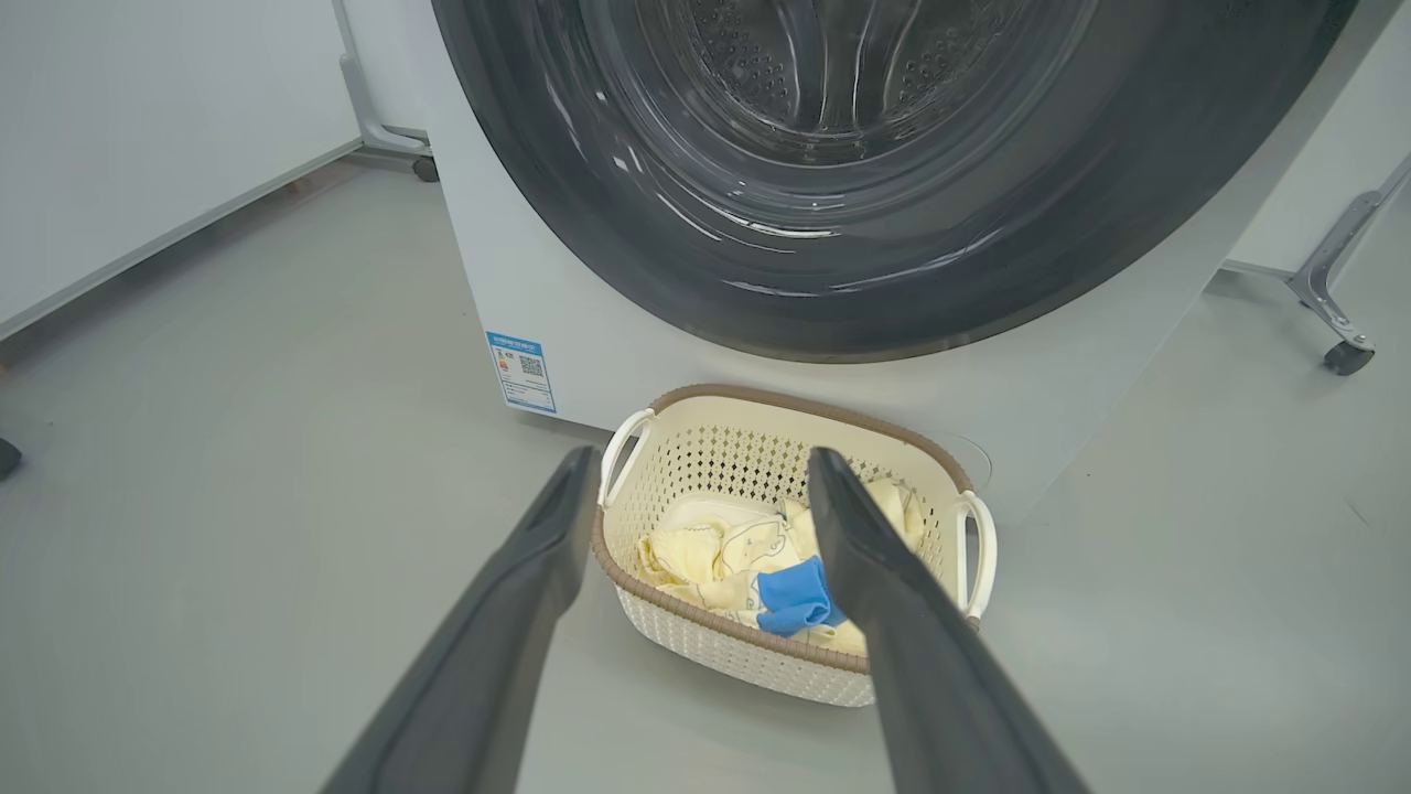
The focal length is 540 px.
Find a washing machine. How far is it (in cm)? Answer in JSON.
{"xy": [884, 207], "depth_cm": 38.4}
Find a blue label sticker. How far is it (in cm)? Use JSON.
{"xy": [521, 371], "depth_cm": 59.9}
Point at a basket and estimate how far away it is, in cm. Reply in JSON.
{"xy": [718, 461], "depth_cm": 56.6}
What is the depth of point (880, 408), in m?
0.494
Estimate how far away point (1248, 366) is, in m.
0.812
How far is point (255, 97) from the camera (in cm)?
92.4
